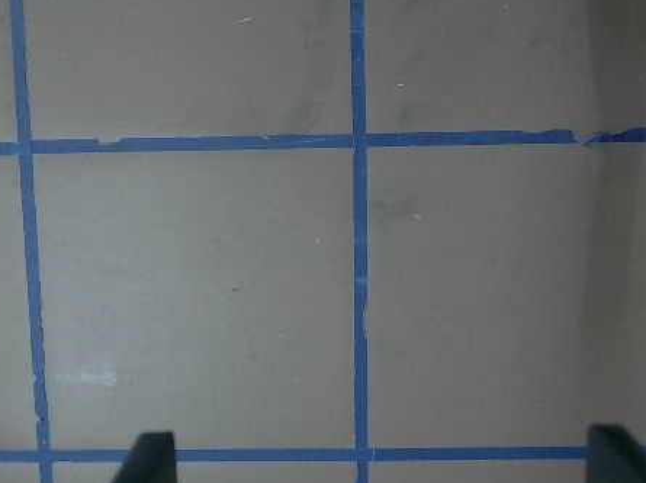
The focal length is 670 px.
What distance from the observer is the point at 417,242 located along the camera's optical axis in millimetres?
494

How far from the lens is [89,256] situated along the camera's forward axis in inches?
19.78

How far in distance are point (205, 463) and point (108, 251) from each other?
179 millimetres

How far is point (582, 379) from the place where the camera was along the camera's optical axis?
0.508 metres

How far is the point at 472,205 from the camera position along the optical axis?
48.8 centimetres

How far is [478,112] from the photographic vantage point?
476mm

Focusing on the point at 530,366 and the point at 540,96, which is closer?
the point at 540,96

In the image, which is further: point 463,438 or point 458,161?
point 463,438

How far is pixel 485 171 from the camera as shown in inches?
19.02

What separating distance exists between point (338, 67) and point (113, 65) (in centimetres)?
16.1

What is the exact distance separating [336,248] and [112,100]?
194 mm

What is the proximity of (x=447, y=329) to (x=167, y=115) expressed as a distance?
25.9 cm

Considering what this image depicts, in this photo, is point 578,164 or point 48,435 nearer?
point 578,164

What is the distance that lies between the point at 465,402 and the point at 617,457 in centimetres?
39.3

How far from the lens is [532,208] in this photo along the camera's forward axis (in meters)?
0.487

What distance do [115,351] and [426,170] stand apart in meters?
0.269

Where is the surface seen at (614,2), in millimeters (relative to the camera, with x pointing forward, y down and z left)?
(460, -167, -204)

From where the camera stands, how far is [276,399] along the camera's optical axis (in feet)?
1.698

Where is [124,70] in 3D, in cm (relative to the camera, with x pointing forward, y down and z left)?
(47.8, -12.3, 14.3)

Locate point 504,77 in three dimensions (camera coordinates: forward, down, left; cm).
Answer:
(47.1, -11.6, -12.9)

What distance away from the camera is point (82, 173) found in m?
0.492
